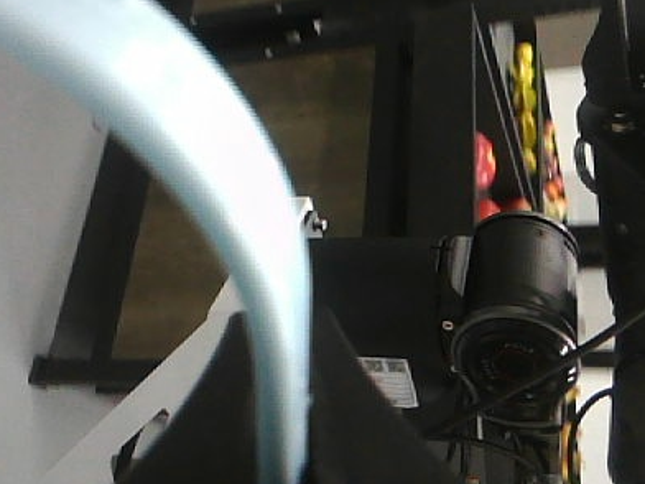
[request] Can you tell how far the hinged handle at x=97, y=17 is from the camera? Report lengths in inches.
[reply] Approx. 3.1 in
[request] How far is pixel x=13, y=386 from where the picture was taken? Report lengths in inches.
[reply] Approx. 58.0 in
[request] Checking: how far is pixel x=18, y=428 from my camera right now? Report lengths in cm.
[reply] Approx. 148.4 cm
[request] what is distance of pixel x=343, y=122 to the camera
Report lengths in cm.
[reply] Approx. 156.9 cm
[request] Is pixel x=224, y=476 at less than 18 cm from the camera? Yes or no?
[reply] Yes
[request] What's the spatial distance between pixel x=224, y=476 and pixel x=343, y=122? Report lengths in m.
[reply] Approx. 1.514 m
